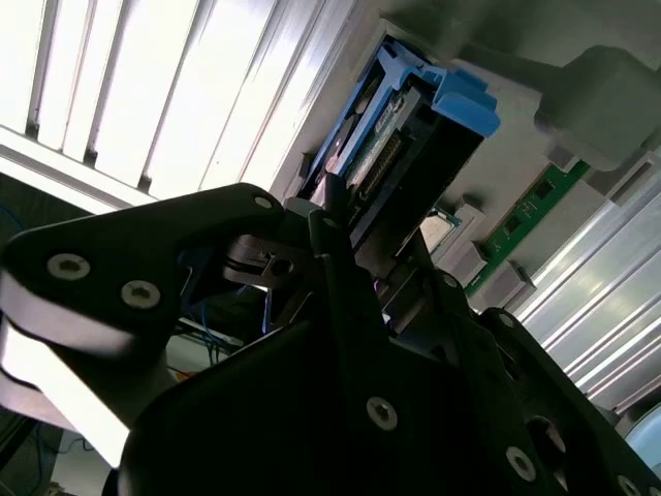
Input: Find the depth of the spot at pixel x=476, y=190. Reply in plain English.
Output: The camera sees the spot at pixel x=476, y=190 at a depth of 11.0 inches.
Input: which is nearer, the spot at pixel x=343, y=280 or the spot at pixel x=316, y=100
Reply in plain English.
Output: Comparing the spot at pixel x=343, y=280 and the spot at pixel x=316, y=100, the smaller distance from the camera belongs to the spot at pixel x=343, y=280.
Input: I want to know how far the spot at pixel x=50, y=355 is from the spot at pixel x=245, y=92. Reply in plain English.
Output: From the spot at pixel x=50, y=355 to the spot at pixel x=245, y=92 it is 8.9 inches.
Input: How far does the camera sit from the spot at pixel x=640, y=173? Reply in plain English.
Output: The range from the camera to the spot at pixel x=640, y=173 is 9.7 inches.
